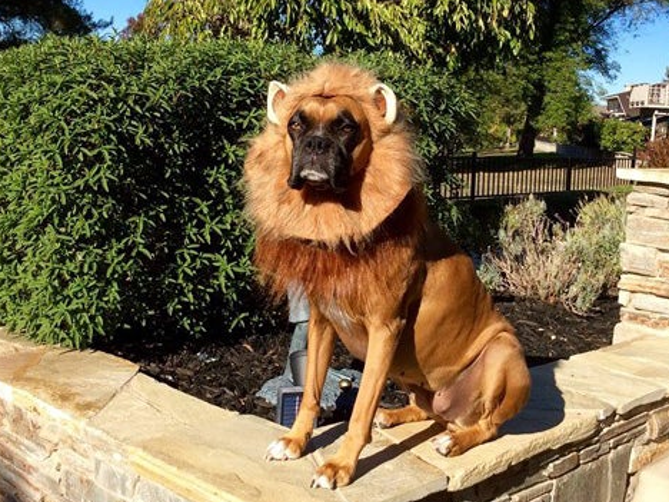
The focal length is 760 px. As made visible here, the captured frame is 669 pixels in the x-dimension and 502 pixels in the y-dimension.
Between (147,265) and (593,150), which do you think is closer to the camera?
(147,265)

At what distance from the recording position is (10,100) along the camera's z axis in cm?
414

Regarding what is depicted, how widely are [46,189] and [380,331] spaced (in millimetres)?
2184

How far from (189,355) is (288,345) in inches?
24.9

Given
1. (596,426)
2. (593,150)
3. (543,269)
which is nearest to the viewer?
(596,426)

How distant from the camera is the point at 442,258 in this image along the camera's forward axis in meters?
2.68

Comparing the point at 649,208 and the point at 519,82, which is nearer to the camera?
the point at 649,208

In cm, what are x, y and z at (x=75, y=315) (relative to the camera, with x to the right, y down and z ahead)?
(-134, 33, 401)

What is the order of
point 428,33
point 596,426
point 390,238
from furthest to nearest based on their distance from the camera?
point 428,33
point 596,426
point 390,238

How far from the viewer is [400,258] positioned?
240cm

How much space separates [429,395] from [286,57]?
2927 millimetres

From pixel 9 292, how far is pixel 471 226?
3.48 metres

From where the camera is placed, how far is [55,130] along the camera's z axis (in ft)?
12.7

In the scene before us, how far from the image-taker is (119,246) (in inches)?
160

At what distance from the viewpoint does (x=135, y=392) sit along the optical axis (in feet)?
11.2

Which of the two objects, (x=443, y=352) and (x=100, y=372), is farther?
(x=100, y=372)

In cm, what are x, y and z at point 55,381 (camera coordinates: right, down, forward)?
(-128, 60, 355)

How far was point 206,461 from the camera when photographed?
105 inches

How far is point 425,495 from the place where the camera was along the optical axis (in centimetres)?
250

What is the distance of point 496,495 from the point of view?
9.44ft

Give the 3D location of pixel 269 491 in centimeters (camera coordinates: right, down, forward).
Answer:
(-20, 76, 240)

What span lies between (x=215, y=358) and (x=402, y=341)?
2.17 m

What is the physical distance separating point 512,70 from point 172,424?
70.9 feet
